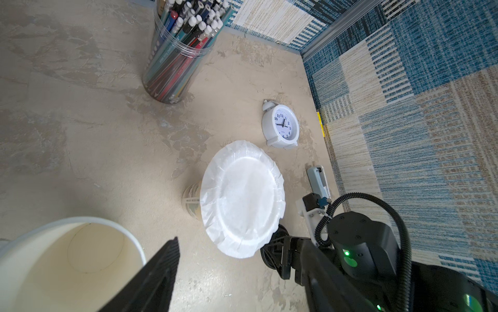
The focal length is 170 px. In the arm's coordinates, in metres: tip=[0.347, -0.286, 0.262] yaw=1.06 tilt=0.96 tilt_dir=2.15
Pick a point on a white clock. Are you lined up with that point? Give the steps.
White clock: at (281, 125)
Spot straight below the gripper: (159, 229)
Error right in the picture ≈ 0.268 m
Error up in the picture ≈ 0.238 m
Picture right, in the arm's axes = (cos(yaw), sin(yaw)) = (cos(1.06), sin(1.06)) = (0.489, 0.872)
Picture up, in the arm's axes = (-sin(yaw), cos(yaw)) = (-0.872, 0.489)
Move = error right × picture right + error up × picture up = 0.268 × (0.489, 0.872) + 0.238 × (-0.872, 0.489) = (-0.076, 0.350) m
Target = tip + move = (0.347, -0.286) + (-0.076, 0.350) = (0.271, 0.064) m
Length of the move = √((-0.076)² + 0.350²) = 0.358 m
Lined up (within 0.02 m)? 0.358 ≥ 0.02, so no
